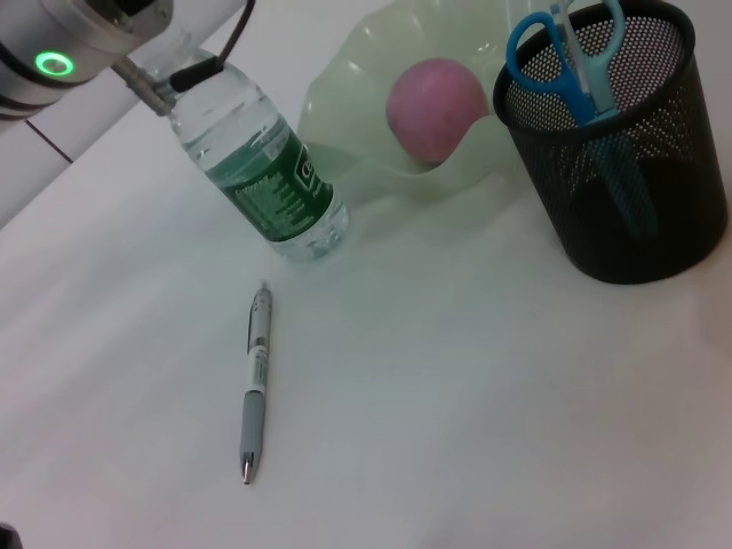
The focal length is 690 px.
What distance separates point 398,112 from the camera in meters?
0.442

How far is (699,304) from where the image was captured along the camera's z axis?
31.3 cm

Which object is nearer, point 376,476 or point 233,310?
point 376,476

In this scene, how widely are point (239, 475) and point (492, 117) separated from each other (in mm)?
238

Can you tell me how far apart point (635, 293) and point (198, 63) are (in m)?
0.262

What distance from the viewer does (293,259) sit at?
47.3 cm

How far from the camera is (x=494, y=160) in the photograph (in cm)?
41.6

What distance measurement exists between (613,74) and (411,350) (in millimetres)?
171

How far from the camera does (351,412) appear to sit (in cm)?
37.3

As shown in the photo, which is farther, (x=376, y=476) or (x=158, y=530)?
(x=158, y=530)

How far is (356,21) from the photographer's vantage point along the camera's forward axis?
0.679m

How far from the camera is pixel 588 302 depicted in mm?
343

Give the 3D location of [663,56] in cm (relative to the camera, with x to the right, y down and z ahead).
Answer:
(12.4, -9.4, 29.9)

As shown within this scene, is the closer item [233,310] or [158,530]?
[158,530]

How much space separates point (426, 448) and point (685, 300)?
139 mm

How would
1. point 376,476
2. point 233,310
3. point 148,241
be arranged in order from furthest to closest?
point 148,241 > point 233,310 > point 376,476

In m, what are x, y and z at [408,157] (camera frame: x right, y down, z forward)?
(0.024, -0.082, 0.475)

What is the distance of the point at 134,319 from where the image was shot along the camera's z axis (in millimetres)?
539

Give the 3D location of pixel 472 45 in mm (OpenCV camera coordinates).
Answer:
(73, -170, 512)

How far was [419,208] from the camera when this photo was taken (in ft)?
1.485

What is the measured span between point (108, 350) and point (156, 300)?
5.1 centimetres

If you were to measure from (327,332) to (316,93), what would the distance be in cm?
18.8

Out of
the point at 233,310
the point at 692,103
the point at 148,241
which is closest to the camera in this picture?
the point at 692,103
